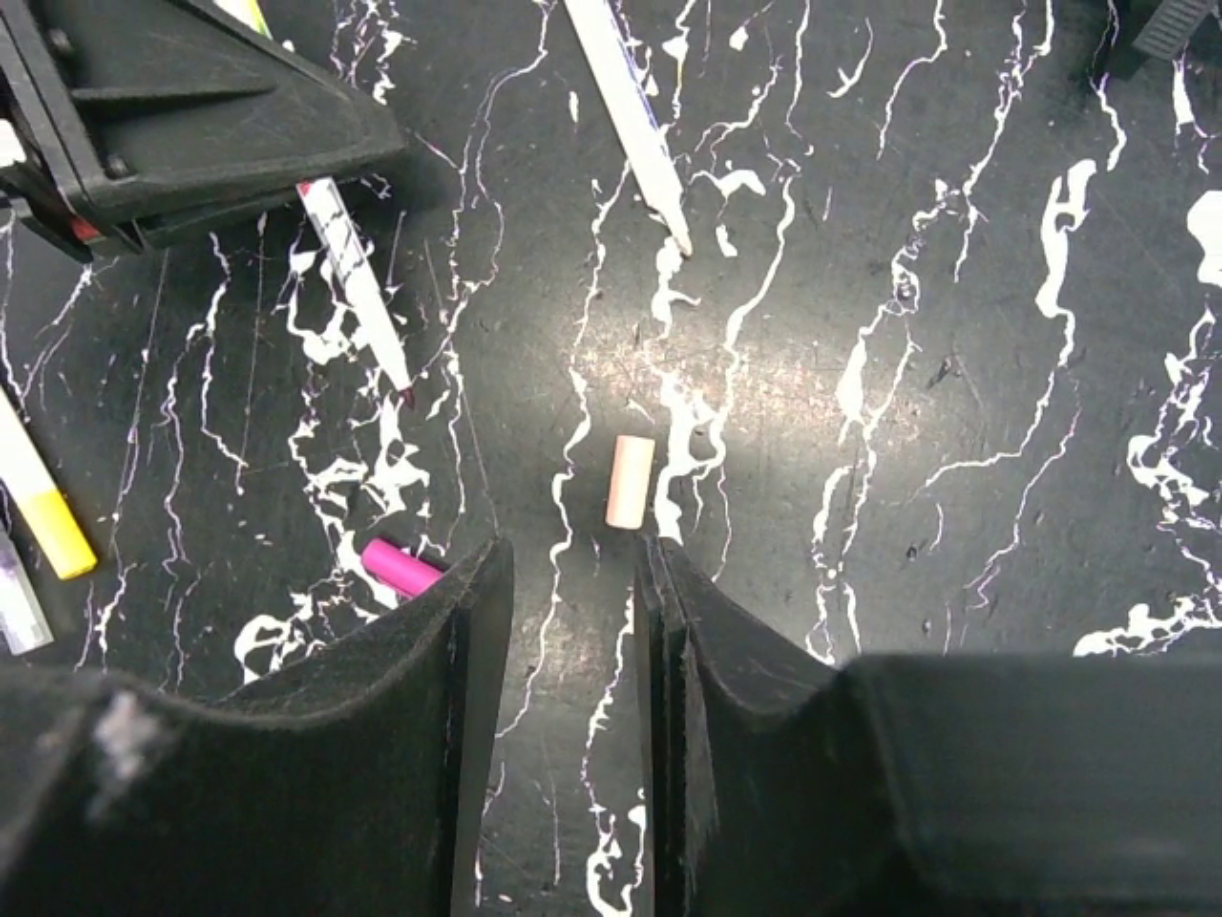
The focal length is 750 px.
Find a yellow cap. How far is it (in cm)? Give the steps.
Pixel: (48, 516)
Endpoints: (37, 495), (79, 574)
Apparent size = sqrt((79 - 37)^2 + (574 - 495)^2) = 89 px
Physical size ≈ 3.1 cm
Distance = focal length * physical size / apparent size = 750 * 3.1 / 89 = 26.1 cm
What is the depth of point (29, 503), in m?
0.261
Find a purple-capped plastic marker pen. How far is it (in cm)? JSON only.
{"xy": [392, 564], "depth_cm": 25.4}
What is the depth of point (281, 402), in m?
0.263
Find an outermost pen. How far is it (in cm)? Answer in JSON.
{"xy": [27, 478], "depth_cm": 26.2}
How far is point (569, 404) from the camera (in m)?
0.258
